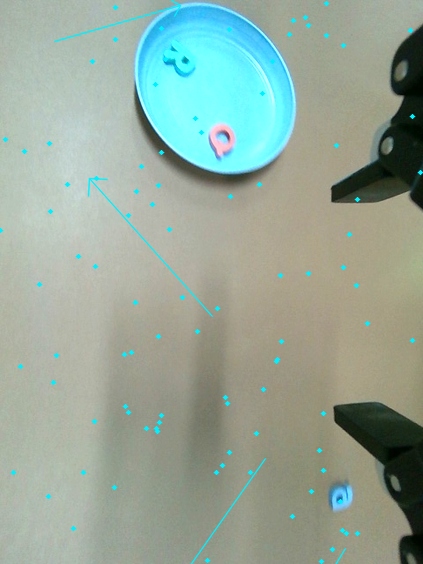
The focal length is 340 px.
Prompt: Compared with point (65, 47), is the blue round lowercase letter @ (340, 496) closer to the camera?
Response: No

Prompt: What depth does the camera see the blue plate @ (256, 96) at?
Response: 16.8 inches

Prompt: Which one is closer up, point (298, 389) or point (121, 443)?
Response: Point (121, 443)

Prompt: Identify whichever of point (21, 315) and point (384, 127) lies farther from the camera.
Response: Point (384, 127)

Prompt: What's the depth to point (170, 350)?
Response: 15.0 inches

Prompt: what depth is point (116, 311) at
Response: 14.3 inches

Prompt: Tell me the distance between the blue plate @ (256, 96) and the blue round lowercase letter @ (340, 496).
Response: 20.7 inches

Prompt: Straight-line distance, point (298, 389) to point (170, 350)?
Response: 6.9 inches

